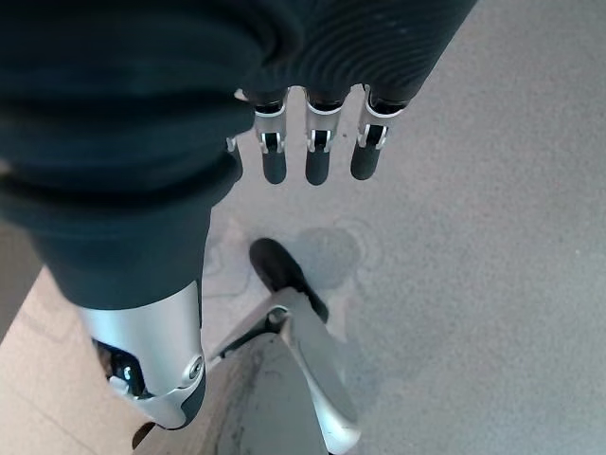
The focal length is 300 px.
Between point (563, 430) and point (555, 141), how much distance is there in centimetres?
48.3

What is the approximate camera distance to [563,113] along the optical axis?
51.8 cm

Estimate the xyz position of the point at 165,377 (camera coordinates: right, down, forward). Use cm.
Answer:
(-4.1, 4.6, 10.0)

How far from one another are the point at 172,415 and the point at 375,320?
473 mm

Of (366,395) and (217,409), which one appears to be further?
(366,395)

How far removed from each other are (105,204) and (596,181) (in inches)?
28.39

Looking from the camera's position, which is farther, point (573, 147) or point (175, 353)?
point (573, 147)

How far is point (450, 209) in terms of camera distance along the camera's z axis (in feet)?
1.75

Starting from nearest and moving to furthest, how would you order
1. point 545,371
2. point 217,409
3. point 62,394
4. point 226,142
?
point 226,142 < point 217,409 < point 545,371 < point 62,394

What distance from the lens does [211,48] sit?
0.177ft

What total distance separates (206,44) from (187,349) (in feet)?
0.29

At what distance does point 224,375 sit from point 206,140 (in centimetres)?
11.7

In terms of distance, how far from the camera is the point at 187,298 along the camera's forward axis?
9.0 cm

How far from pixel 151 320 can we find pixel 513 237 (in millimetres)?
606

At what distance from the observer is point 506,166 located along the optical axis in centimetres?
52.5

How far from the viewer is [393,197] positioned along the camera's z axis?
0.55 m

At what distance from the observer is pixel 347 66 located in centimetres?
9.4

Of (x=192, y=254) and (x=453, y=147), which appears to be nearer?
(x=192, y=254)

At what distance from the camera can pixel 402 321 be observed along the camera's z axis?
52.8 centimetres

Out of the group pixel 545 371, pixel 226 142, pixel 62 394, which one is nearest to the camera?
pixel 226 142

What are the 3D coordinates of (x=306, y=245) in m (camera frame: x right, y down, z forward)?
(0.034, 0.007, 0.564)

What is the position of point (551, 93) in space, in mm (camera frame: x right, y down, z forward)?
(464, -261, 523)

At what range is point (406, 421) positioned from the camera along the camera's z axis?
1.683 feet
